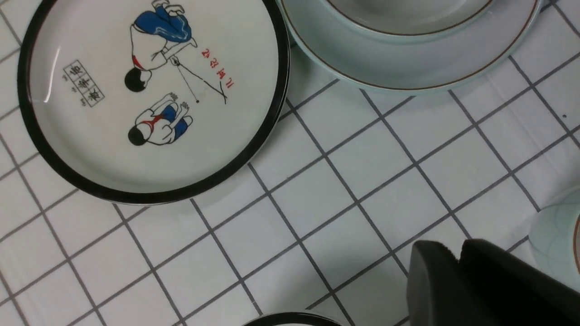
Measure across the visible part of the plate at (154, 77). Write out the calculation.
Actual size ≈ 18.1 cm
Edge pixels: (20, 102), (283, 102)
Apparent size = 283 - 20 = 263 px
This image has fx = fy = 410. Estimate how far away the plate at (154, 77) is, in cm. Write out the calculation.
Distance = focal length · actual size / apparent size = 410 · 18.1 / 263 = 28.2 cm
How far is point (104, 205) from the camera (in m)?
0.291
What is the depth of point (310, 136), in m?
0.288
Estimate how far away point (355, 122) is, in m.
0.287
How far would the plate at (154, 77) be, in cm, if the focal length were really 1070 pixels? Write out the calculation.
Distance = focal length · actual size / apparent size = 1070 · 18.1 / 263 = 73.6 cm
